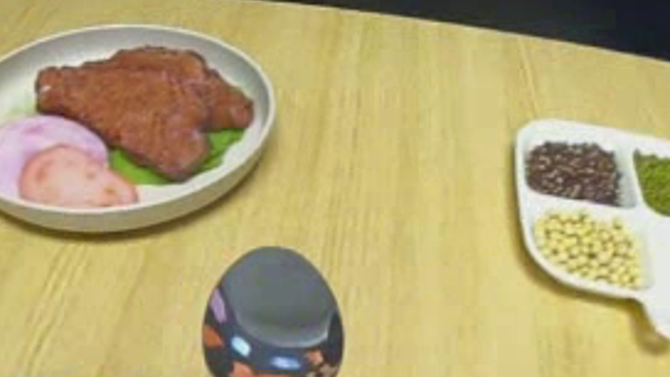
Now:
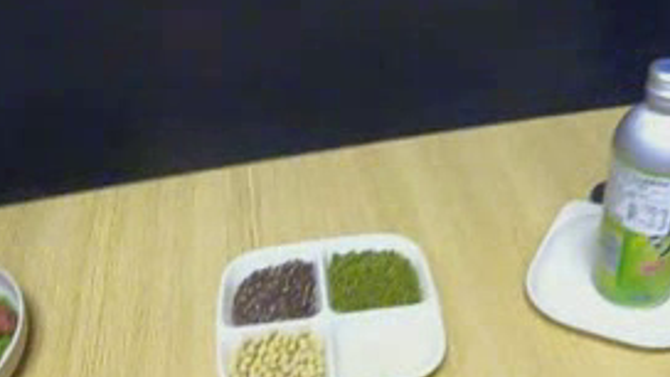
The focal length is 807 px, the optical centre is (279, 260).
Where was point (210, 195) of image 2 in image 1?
[478, 52]
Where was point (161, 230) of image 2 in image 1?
[423, 70]
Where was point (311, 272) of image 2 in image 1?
[613, 161]
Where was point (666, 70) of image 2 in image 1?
out of view
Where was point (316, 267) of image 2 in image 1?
[618, 158]
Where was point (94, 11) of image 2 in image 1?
out of view
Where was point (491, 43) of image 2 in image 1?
out of view
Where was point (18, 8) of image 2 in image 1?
out of view
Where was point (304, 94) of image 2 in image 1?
out of view
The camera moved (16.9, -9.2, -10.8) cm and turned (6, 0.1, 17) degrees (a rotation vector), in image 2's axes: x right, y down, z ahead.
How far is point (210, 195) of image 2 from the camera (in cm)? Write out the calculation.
Match in image 1: (478, 52)
Lens distortion: too large to triangulate
Depth by eye ≈ 74.3 cm
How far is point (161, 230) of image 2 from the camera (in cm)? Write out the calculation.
Match in image 1: (423, 70)
Lens distortion: too large to triangulate
Depth by eye ≈ 71.0 cm
